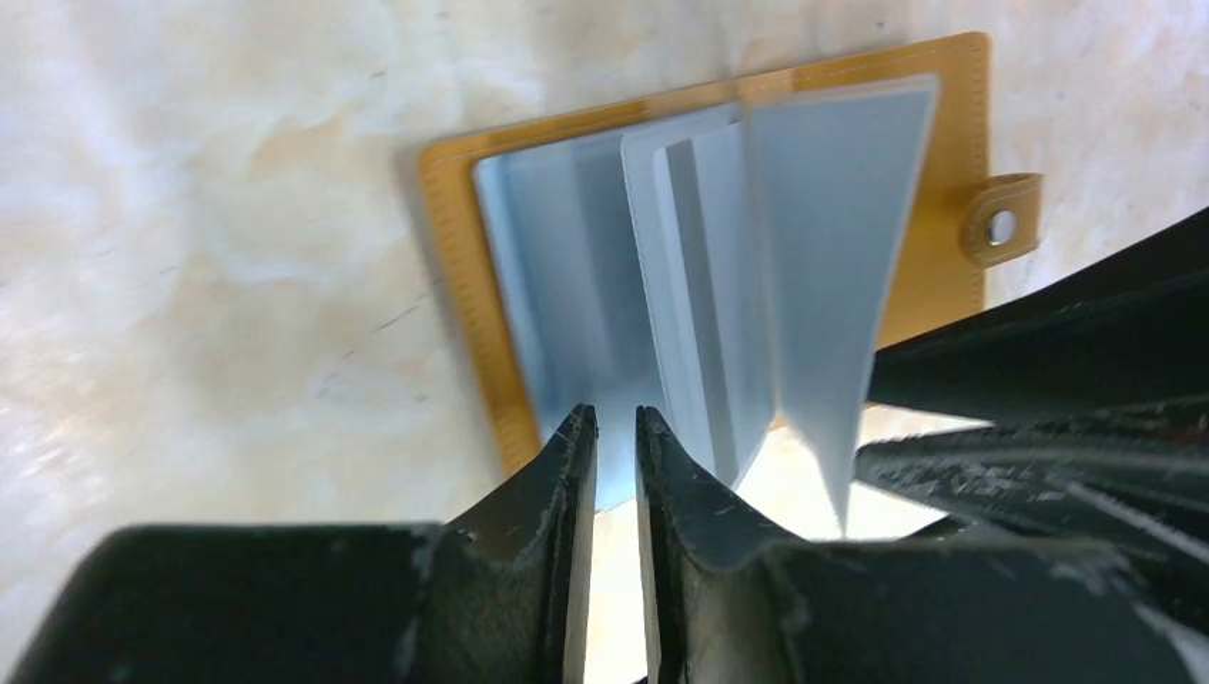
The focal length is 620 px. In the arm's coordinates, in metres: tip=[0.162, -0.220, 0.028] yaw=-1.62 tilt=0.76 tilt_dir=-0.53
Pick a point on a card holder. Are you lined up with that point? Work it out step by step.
Card holder: at (454, 271)
Where the gripper would land, going straight down: (586, 399)
Gap right in the picture ≈ -0.034 m
Gap up in the picture ≈ 0.036 m
Picture right, in the arm's axes = (cos(yaw), sin(yaw)) = (cos(-1.62), sin(-1.62)) = (-0.049, -0.999)
Picture up, in the arm's axes = (-sin(yaw), cos(yaw)) = (0.999, -0.049)
Move = gap right · picture right + gap up · picture up = -0.034 · (-0.049, -0.999) + 0.036 · (0.999, -0.049) = (0.038, 0.032) m
Target = tip + move = (0.162, -0.220) + (0.038, 0.032) = (0.200, -0.188) m
Length of the move = √(0.038² + 0.032²) = 0.050 m
Lined up (within 0.02 m)? 0.050 ≥ 0.02, so no
